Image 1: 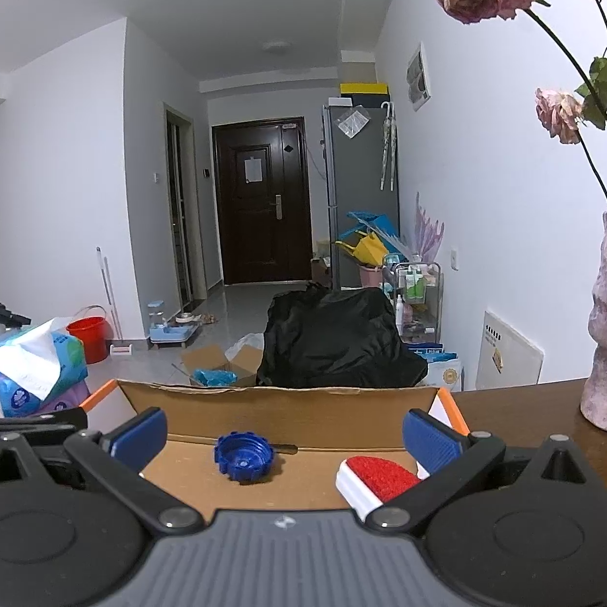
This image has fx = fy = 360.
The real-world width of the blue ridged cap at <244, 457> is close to 54 millimeters.
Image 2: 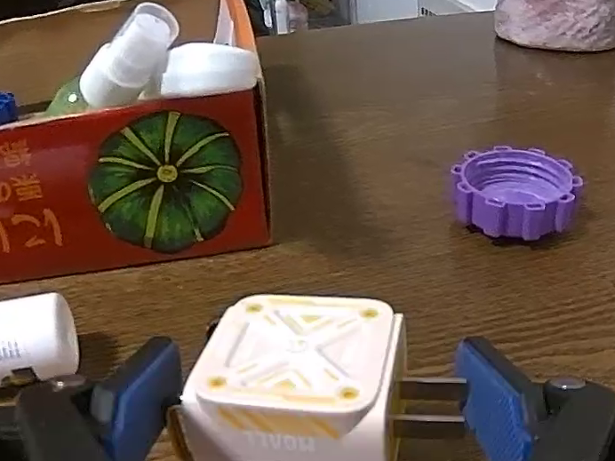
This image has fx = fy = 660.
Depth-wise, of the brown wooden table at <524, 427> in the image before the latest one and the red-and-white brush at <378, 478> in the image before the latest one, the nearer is the red-and-white brush.
